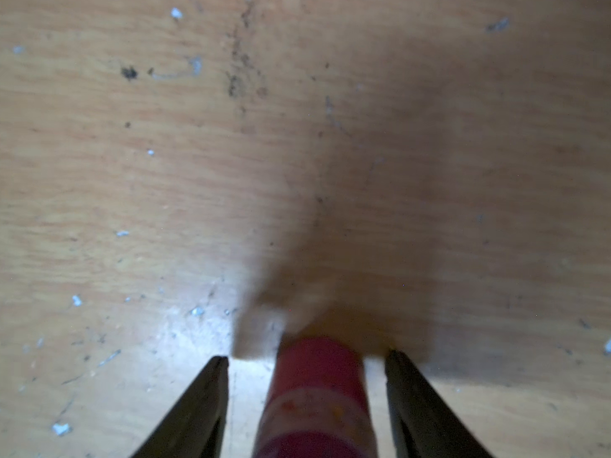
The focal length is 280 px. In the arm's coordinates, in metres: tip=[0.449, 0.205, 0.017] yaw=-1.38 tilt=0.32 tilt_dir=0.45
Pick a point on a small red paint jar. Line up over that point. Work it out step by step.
Small red paint jar: at (317, 395)
Where the gripper would land: (302, 369)
Offset right in the picture ≈ 0.005 m
Offset up in the picture ≈ 0.009 m (measured in the arm's xy plane; from this camera angle, the point appears below the landing spot)
Picture right, in the arm's axes = (cos(yaw), sin(yaw)) = (cos(-1.38), sin(-1.38)) = (0.190, -0.982)
Picture up, in the arm's axes = (-sin(yaw), cos(yaw)) = (0.982, 0.190)
Move = offset right × picture right + offset up × picture up = 0.005 × (0.190, -0.982) + 0.009 × (0.982, 0.190) = (0.010, -0.003) m
Goal = tip + move = (0.449, 0.205) + (0.010, -0.003) = (0.459, 0.202) m
Distance to move = √(0.010² + (-0.003)²) = 0.010 m
Lined up before moving (within 0.02 m)? 0.010 < 0.02, so yes
